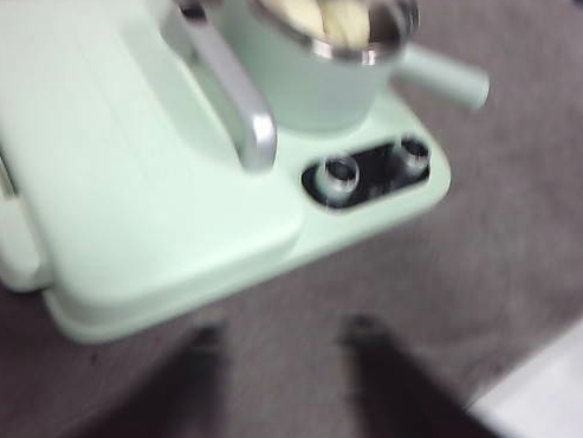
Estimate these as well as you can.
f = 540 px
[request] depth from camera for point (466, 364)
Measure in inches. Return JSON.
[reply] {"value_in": 17.8}
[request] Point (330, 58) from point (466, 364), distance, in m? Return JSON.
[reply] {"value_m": 0.272}
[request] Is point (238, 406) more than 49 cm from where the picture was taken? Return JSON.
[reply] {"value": false}
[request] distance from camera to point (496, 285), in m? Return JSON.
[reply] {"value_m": 0.508}
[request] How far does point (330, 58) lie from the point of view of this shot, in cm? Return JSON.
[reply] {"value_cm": 38.3}
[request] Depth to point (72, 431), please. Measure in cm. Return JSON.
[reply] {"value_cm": 33.1}
